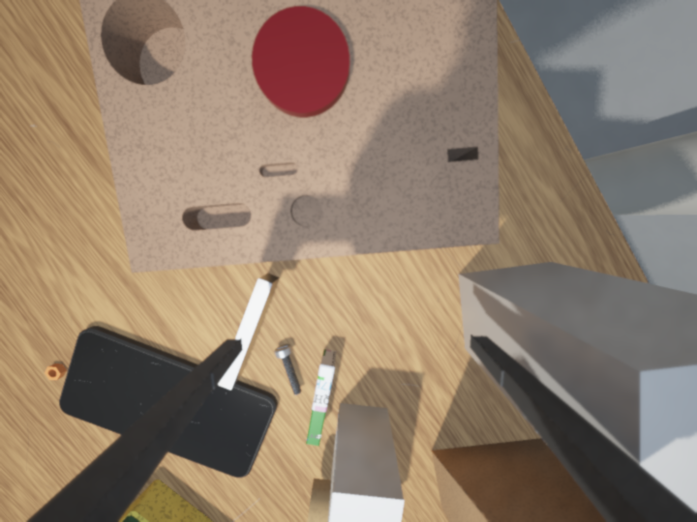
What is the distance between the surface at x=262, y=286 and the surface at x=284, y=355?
around 5 centimetres
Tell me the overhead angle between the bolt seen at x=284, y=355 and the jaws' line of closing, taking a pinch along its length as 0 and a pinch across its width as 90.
around 75 deg
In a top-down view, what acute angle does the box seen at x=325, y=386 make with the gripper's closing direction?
around 78 deg
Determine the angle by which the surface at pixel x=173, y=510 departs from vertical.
around 0 deg
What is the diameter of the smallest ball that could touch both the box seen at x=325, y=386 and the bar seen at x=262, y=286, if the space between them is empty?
around 5 centimetres
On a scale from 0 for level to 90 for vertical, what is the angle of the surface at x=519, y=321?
around 90 deg
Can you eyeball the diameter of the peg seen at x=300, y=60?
around 4 centimetres
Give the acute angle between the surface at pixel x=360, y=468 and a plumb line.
around 0 deg
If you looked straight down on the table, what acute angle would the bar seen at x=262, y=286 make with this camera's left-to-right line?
around 67 deg
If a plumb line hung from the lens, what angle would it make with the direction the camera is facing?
around 8 deg
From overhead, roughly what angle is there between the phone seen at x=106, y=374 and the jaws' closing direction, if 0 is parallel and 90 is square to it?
around 24 deg
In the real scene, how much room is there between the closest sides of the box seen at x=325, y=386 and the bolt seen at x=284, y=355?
around 1 centimetre
